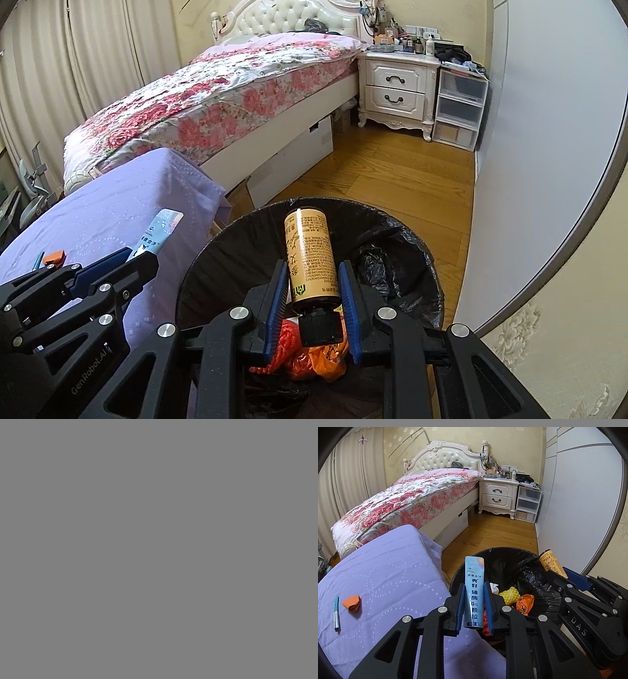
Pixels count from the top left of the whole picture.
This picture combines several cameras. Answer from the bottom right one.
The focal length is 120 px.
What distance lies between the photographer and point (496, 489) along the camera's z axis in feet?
4.46

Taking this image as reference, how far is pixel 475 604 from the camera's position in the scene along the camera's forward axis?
0.11 metres

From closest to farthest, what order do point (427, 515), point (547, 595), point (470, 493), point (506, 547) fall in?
point (547, 595) < point (506, 547) < point (427, 515) < point (470, 493)

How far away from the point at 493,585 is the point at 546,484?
4.658 feet

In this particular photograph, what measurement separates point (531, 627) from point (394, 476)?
3.52 meters

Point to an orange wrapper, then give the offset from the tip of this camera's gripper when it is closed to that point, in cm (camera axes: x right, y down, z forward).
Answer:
(525,602), offset (12.8, 7.9, 13.4)

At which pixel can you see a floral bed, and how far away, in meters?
[405, 500], 0.548 meters

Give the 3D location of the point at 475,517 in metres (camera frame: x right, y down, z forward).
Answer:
(0.019, -0.563, 1.634)

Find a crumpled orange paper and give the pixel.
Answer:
(352,602)

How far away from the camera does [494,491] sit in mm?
1393

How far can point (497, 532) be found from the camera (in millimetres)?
1352

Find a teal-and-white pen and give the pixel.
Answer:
(336, 613)

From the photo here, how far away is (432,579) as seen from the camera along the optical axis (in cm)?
16.5

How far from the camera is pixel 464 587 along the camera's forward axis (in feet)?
0.37

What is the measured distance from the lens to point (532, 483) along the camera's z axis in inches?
46.83

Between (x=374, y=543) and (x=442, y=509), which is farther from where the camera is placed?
(x=442, y=509)

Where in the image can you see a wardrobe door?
(579, 504)

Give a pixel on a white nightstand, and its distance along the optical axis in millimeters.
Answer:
(498, 494), 1408 millimeters

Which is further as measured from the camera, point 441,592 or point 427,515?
point 427,515

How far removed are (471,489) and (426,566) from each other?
4.578ft

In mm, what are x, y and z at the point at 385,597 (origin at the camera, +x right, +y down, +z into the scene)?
(-137, 62, 138)

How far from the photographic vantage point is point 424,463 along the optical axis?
5.222 ft

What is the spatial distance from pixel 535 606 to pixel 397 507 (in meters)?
0.73
